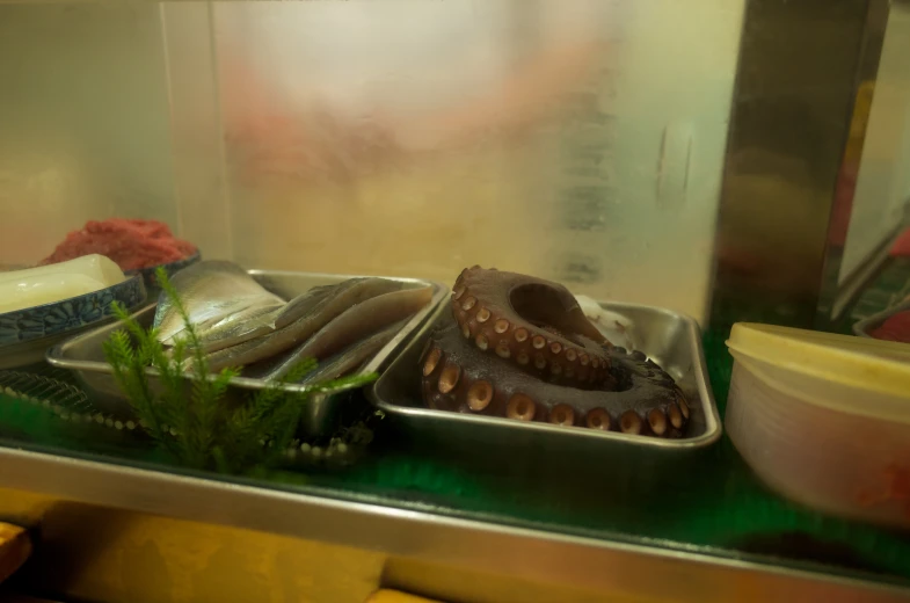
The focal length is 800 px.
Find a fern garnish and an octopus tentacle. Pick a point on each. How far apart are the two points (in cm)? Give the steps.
Fern garnish: pixel (204, 396), depth ≈ 38.8 cm
Octopus tentacle: pixel (544, 398), depth ≈ 39.8 cm
Difference across the image ≈ 16.6 cm
Depth difference = 39.8 − 38.8 = 1.0 cm
Straight-line distance = √(difference across the image² + depth difference²) = √(16.6² + 1.0²) = 16.6 cm
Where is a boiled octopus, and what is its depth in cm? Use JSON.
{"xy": [540, 361], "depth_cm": 42.6}
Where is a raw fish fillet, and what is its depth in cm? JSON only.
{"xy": [303, 322], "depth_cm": 46.3}
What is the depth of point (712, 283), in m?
0.618
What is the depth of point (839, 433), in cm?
35.2
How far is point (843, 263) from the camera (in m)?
0.585
